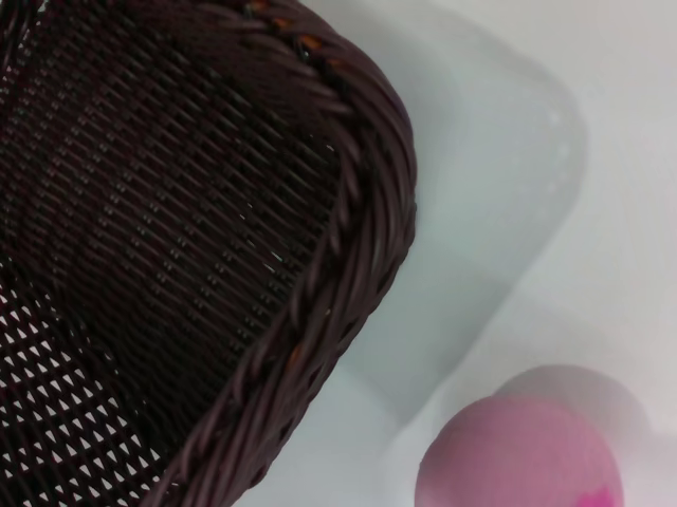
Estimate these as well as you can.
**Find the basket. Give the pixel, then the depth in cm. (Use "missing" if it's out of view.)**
189,243, 27cm

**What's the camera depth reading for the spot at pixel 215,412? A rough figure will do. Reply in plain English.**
The distance between the lens and the spot at pixel 215,412 is 15cm.

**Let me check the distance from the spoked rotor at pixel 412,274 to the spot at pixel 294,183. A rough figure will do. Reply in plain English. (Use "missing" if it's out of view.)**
missing

